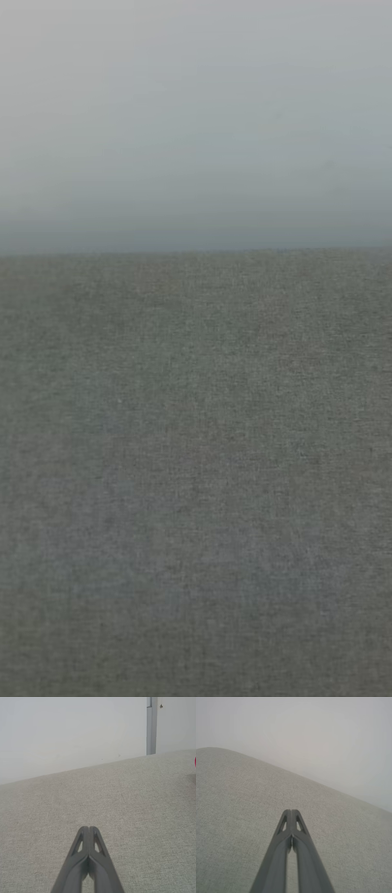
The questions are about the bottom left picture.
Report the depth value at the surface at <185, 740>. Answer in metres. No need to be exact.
0.69 m
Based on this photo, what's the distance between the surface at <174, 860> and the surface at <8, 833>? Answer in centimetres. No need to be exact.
24 cm
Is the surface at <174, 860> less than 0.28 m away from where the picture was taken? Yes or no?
Yes
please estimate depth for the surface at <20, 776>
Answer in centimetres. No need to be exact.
61 cm
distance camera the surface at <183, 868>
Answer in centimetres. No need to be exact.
18 cm
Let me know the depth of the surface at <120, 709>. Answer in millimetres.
554 mm
